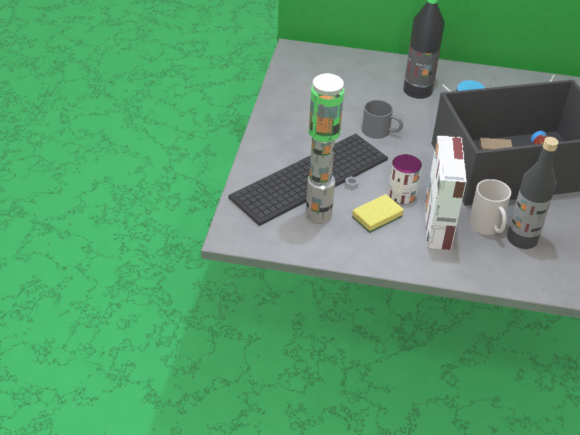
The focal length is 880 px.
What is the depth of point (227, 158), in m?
3.351
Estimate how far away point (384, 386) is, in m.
2.594
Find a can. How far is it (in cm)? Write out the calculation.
Position in the image: (320, 201)
Endpoints: (306, 198), (332, 199)
Size in pixels = sqrt((332 - 306)^2 + (199 - 198)^2) = 26 px
Actual size: about 6.4 cm
Distance = focal length * actual size / size in pixels = 880 * 6.4 / 26 = 216.6 cm
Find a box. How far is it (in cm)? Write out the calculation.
Position in the image: (445, 192)
Endpoints: (435, 248), (456, 137)
Size in pixels = sqrt((456 - 435)^2 + (248 - 137)^2) = 113 px
Actual size: about 27.0 cm
Distance = focal length * actual size / size in pixels = 880 * 27.0 / 113 = 210.3 cm
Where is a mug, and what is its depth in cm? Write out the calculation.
Position in the image: (379, 120)
Endpoints: (382, 101), (382, 137)
Size in pixels = 137 - 101 = 36 px
Actual size: about 10.5 cm
Distance = focal length * actual size / size in pixels = 880 * 10.5 / 36 = 256.7 cm
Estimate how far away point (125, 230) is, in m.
3.040
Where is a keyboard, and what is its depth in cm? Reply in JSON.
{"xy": [294, 177], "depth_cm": 227.7}
